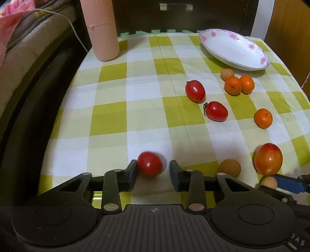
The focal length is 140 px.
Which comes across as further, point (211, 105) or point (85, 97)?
point (85, 97)

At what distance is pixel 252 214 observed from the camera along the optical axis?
47mm

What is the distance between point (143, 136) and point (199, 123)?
0.272 feet

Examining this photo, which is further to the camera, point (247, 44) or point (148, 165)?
point (247, 44)

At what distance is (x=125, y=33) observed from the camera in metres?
0.360

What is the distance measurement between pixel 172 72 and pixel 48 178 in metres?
0.278

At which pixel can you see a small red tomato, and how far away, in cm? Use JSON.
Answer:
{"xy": [150, 163], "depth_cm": 14.4}

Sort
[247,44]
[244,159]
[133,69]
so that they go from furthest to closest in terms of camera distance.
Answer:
[247,44] > [133,69] > [244,159]

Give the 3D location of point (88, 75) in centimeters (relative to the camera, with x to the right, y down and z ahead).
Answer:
(-13.7, -11.6, 26.5)

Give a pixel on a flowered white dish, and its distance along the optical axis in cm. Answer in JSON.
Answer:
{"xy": [234, 50], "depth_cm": 29.4}

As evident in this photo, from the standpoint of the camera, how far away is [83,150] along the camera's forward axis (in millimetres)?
182

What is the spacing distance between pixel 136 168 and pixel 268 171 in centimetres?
16.3

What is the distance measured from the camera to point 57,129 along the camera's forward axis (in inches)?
7.80

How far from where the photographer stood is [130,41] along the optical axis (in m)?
0.330

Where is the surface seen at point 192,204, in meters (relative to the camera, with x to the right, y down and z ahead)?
(0.019, 0.036, 0.063)

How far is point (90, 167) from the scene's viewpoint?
170mm

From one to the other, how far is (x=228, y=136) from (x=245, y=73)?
0.183 meters

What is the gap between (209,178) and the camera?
0.314ft

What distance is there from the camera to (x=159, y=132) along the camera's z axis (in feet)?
0.642
